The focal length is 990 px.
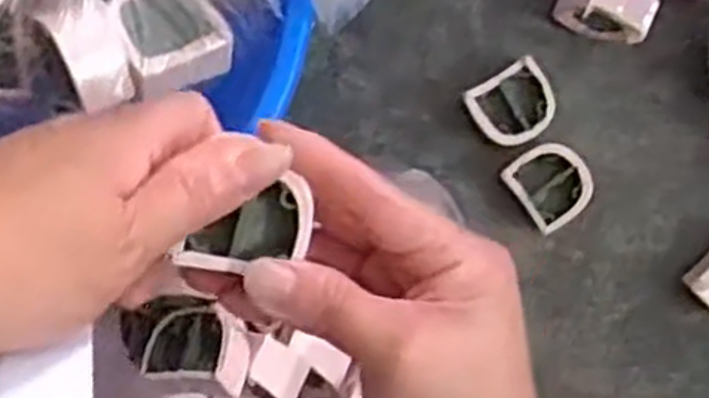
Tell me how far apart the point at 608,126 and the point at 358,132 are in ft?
0.487

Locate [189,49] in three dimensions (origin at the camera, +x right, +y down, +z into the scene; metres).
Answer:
(-0.069, -0.063, 0.417)

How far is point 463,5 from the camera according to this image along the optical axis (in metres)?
0.588

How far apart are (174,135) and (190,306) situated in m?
0.204

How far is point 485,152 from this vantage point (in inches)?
23.15

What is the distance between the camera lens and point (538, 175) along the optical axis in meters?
0.570

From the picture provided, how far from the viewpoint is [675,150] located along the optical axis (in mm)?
581

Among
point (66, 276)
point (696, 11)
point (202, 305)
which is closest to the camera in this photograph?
point (66, 276)

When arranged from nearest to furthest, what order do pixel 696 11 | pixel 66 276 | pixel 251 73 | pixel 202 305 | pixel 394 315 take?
pixel 66 276
pixel 394 315
pixel 251 73
pixel 202 305
pixel 696 11

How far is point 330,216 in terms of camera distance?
32.5 centimetres

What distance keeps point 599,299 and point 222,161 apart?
351 millimetres

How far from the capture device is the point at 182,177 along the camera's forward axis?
0.975 ft

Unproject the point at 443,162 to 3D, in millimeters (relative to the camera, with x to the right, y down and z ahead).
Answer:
(54, -22, 595)

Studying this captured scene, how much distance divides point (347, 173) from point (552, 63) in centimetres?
30.1

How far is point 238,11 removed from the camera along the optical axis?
1.426 feet

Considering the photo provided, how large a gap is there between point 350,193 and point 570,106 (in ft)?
0.985

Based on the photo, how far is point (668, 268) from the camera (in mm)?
586

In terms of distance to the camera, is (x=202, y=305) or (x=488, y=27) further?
(x=488, y=27)

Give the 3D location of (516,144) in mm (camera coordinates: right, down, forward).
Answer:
(94, -32, 577)

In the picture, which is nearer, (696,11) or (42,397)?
(42,397)

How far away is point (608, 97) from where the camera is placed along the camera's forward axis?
0.585 m

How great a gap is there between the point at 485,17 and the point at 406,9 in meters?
0.047
